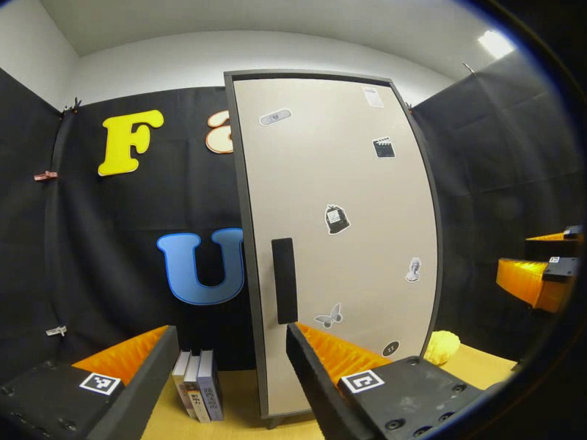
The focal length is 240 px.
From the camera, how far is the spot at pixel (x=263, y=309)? Approx. 34.6 centimeters.
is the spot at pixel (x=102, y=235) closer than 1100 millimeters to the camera Yes.
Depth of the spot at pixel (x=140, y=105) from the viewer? Approx. 74.6 centimeters.
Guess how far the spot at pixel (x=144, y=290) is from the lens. Approx. 68.6 centimeters.
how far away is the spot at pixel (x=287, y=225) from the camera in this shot Approx. 36.2 centimeters.
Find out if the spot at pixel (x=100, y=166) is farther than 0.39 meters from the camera Yes.
